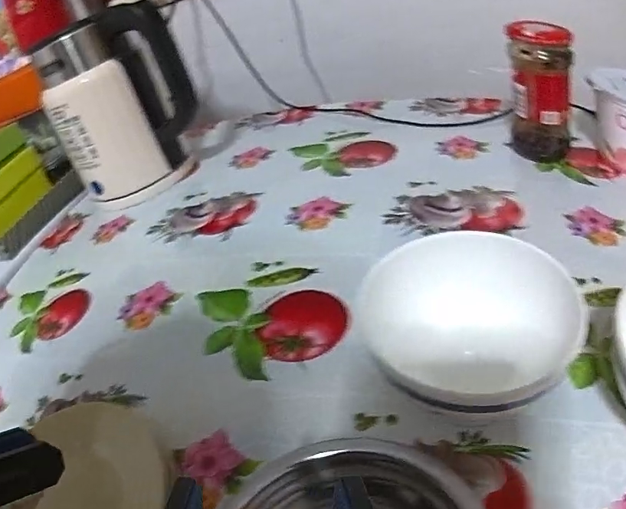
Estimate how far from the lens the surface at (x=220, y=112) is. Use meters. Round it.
0.82 m
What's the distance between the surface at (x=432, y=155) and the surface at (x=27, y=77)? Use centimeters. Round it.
59 cm
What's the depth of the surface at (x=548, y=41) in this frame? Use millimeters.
355 mm
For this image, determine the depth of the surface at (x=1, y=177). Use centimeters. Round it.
56 cm
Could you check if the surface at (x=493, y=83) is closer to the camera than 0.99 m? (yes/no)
Yes
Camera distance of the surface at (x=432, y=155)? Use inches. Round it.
19 in
